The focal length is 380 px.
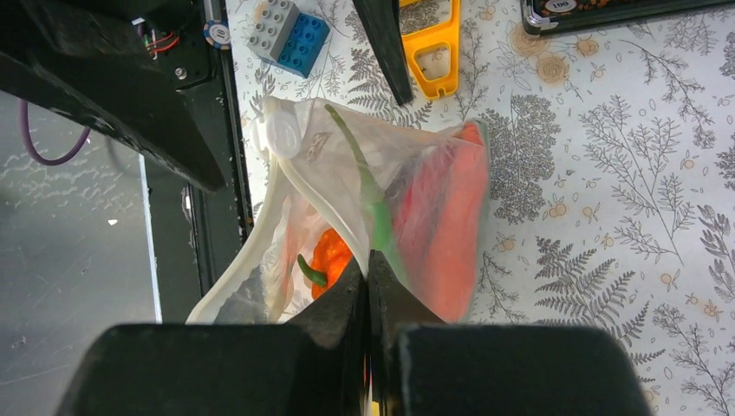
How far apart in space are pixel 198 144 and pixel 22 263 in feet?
1.739

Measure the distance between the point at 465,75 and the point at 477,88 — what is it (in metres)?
0.019

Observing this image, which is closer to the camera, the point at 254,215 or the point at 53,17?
the point at 53,17

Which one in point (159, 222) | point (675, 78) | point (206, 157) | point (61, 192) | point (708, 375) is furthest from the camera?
point (61, 192)

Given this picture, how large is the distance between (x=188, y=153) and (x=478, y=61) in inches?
13.01

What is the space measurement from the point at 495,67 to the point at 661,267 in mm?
248

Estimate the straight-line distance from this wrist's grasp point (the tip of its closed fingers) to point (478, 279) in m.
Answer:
0.253

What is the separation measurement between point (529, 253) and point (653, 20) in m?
0.255

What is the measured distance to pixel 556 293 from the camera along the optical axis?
357 millimetres

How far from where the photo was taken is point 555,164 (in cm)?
36.7

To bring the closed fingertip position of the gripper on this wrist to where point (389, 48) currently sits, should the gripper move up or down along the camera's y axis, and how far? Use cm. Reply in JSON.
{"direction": "up", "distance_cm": 7.3}

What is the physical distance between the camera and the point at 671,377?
330 mm

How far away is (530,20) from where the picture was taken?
349mm

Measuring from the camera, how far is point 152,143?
0.463 feet

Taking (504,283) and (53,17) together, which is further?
(504,283)

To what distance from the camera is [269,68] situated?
0.446m

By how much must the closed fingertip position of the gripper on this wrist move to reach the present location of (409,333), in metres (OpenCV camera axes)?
(0.004, -0.007, -0.114)

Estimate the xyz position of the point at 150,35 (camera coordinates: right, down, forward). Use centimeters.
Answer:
(-28.6, -22.9, 48.0)

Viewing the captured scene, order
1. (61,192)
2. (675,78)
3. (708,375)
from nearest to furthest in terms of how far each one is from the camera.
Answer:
1. (708,375)
2. (675,78)
3. (61,192)

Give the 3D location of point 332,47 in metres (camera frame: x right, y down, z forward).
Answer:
(-0.045, -0.190, 0.431)

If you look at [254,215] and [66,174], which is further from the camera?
[66,174]

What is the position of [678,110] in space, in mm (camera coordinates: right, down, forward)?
(288, -95, 347)

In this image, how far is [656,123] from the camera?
0.350m

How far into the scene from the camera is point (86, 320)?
471 mm

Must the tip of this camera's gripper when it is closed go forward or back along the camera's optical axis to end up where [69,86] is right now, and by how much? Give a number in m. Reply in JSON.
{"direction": "back", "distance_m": 0.032}

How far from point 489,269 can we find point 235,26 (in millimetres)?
417

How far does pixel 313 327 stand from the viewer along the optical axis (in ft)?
0.245
